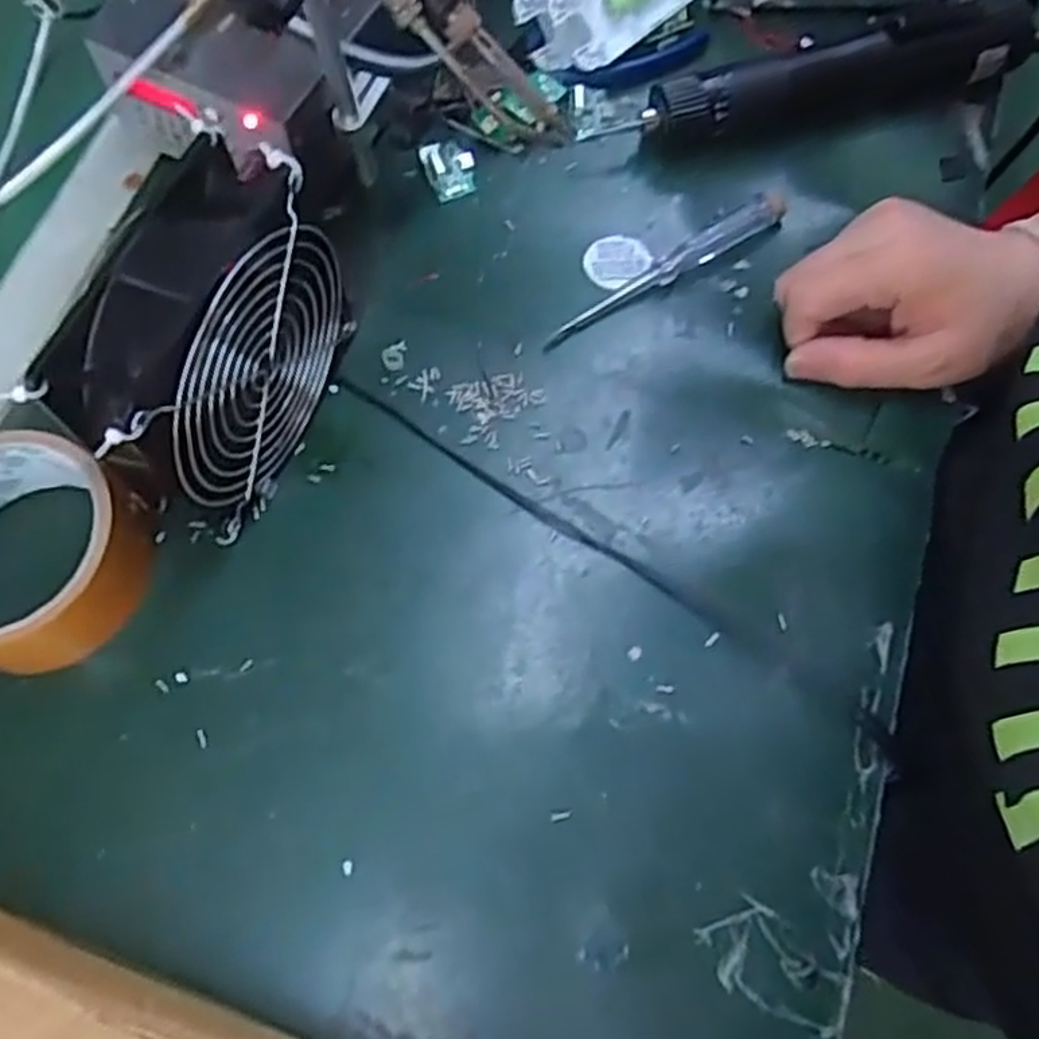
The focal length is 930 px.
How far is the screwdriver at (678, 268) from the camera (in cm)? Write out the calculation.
Opposite edges: (548, 339), (784, 213)
Physical span across the line of sight ~ 12.9 cm
Apparent span = sqrt((784 - 548)**2 + (339 - 213)**2) = 268 px
Depth = focal length * physical span / apparent span = 930 * 12.9 / 268 = 44.8 cm
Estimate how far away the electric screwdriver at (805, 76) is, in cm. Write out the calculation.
Opposite edges: (577, 140), (1034, 13)
Physical span across the line of sight ~ 24.5 cm
Apparent span = sqrt((1034 - 577)**2 + (140 - 13)**2) = 474 px
Depth = focal length * physical span / apparent span = 930 * 24.5 / 474 = 48.1 cm
